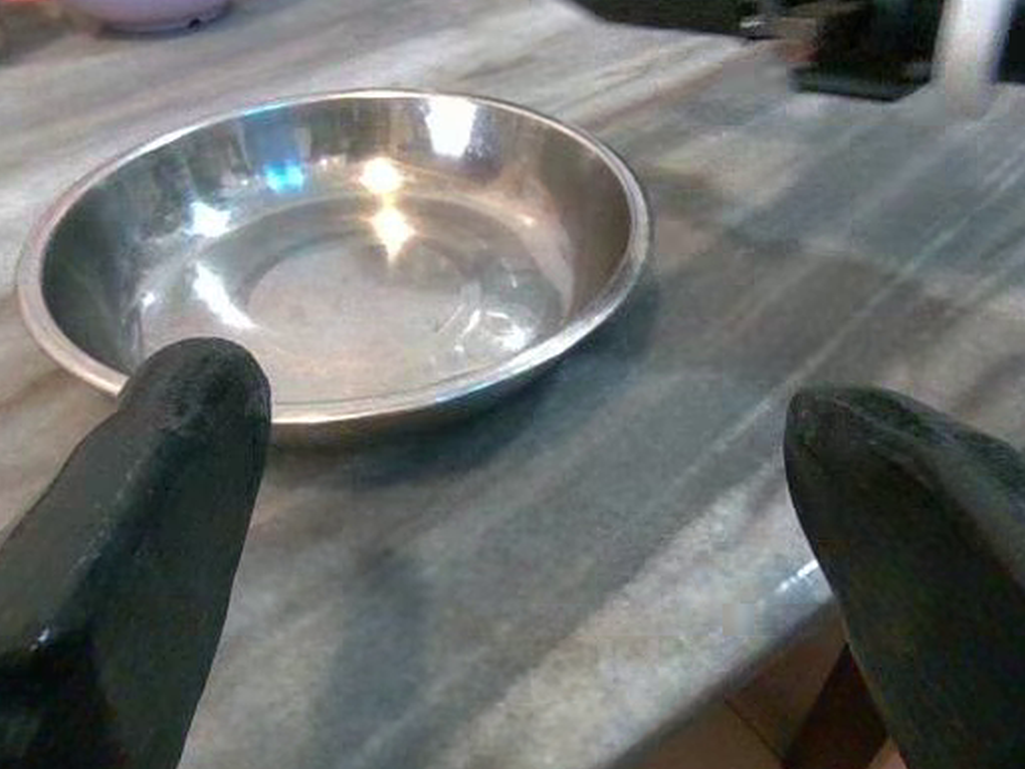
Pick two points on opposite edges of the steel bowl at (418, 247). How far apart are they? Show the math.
Physical span: about 14.3 cm
Edges: (26, 322), (645, 204)
Apparent span = sqrt((645 - 26)^2 + (322 - 204)^2) = 630 px
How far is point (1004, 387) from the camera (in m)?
0.19
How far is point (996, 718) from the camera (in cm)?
6.5
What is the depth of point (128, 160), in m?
0.23
